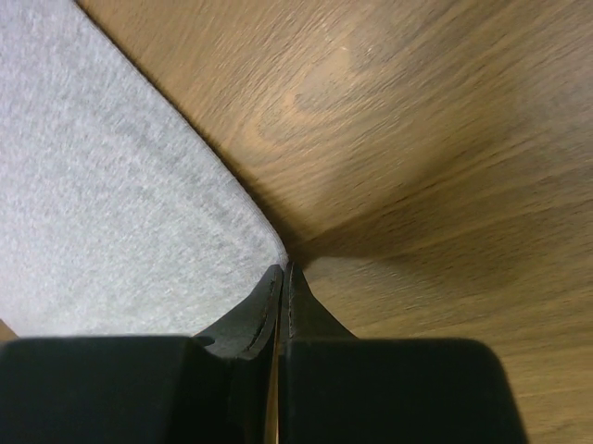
camera-to-point at column 341, row 277 distance: 15.4 centimetres
the point at column 236, row 132 depth from viewpoint: 14.1 centimetres
nearest to cam (the point at column 153, row 163|the point at column 244, row 13): the point at column 244, row 13
